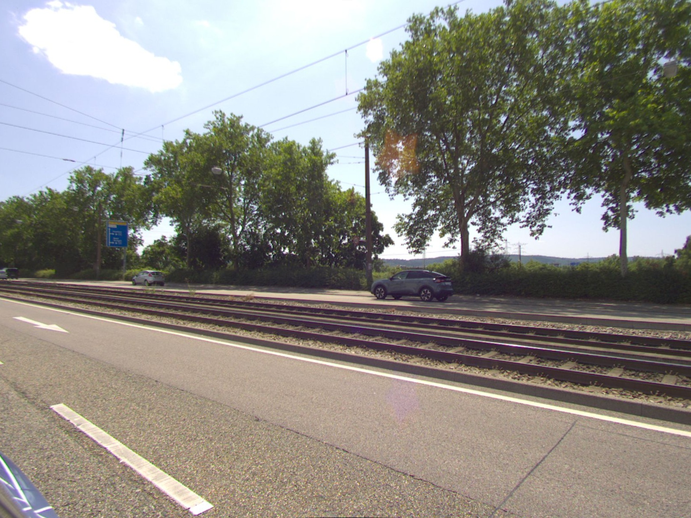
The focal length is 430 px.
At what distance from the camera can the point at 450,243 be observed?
31126 mm

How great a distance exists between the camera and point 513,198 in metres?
24.5

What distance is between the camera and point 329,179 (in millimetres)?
39668

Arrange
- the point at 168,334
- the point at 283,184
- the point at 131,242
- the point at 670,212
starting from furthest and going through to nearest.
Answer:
the point at 131,242
the point at 283,184
the point at 670,212
the point at 168,334

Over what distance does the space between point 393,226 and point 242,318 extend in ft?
66.7

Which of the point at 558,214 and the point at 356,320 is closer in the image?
the point at 356,320

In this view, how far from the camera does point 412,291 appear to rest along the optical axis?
69.1ft

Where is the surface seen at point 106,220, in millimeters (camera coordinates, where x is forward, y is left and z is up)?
(65172, 35854, 5628)

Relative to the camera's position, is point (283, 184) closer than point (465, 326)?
No

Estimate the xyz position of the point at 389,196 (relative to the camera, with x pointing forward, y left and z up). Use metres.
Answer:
(30.90, -3.20, 4.35)

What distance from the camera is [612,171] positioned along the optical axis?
2273 cm

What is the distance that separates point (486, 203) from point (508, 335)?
21537 mm

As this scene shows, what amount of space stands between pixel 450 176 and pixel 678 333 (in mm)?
16992

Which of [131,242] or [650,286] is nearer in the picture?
[650,286]

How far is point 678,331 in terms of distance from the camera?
31.7 ft

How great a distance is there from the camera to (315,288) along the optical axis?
1374 inches

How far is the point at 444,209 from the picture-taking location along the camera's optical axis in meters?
30.9

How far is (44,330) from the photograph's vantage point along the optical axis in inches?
428

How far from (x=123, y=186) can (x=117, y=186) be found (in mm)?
1199

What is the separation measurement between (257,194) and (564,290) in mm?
26226

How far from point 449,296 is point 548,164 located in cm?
1037

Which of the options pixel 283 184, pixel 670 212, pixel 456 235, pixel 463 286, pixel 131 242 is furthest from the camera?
pixel 131 242

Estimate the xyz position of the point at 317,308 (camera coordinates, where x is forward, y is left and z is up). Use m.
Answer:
(17.03, 1.11, -1.89)
